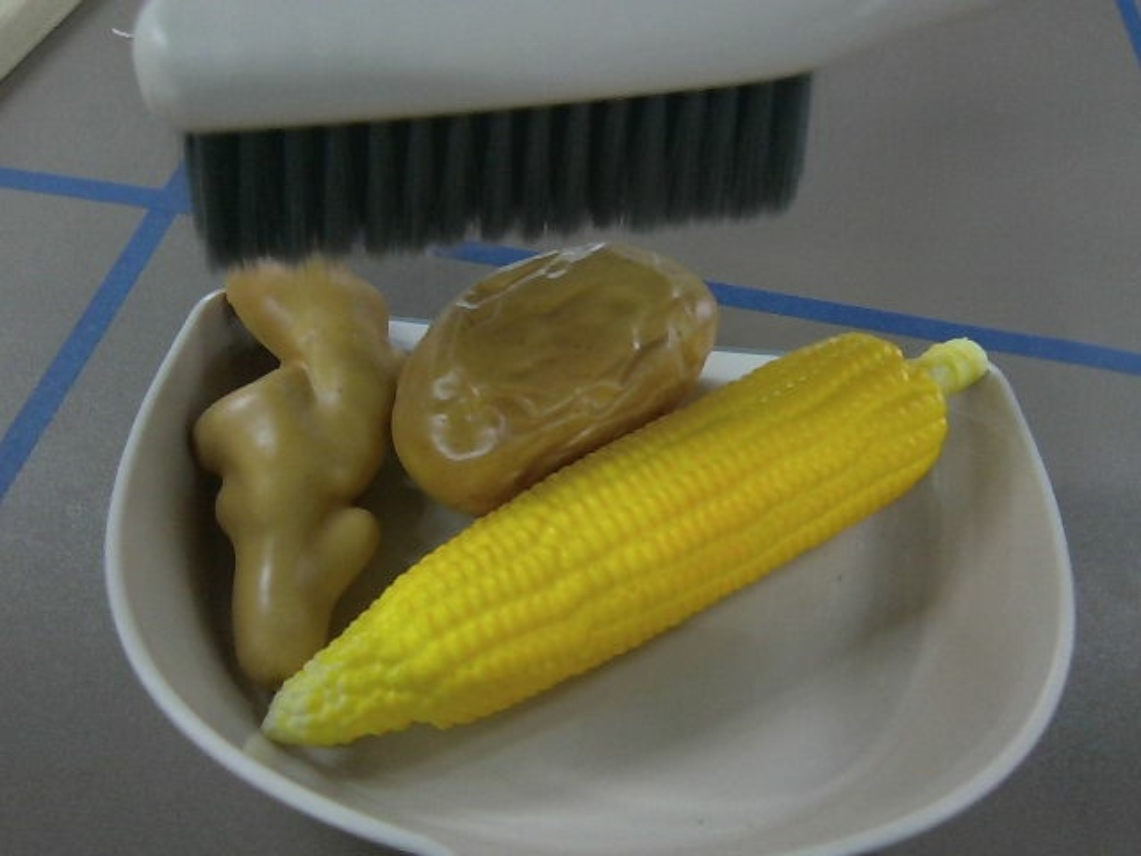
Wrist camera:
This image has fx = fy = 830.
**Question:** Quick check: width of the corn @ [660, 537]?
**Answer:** To grasp the corn @ [660, 537], the gripper must open about 4.3cm.

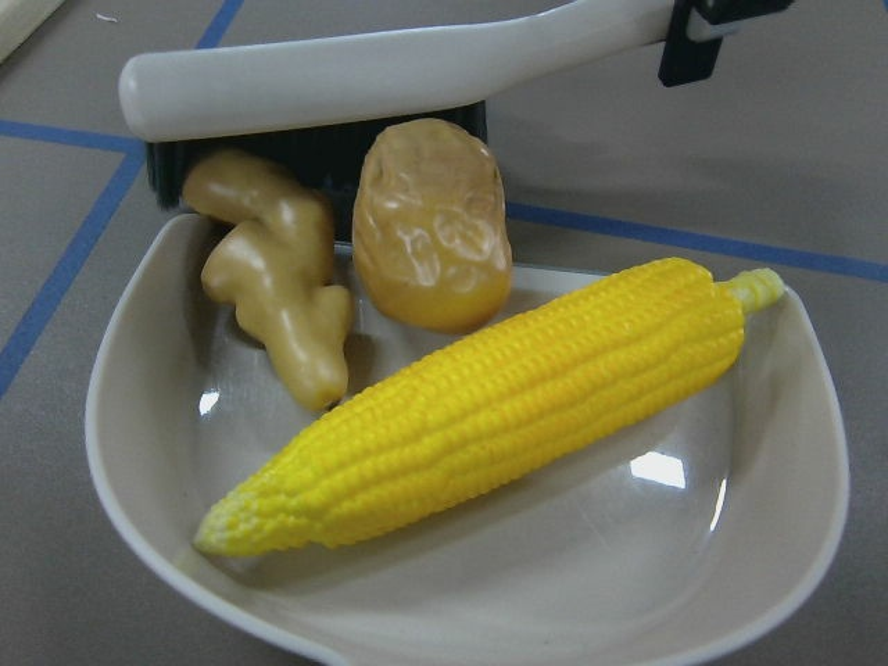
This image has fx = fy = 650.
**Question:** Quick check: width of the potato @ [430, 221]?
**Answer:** To grasp the potato @ [430, 221], the gripper must open about 5.0cm.

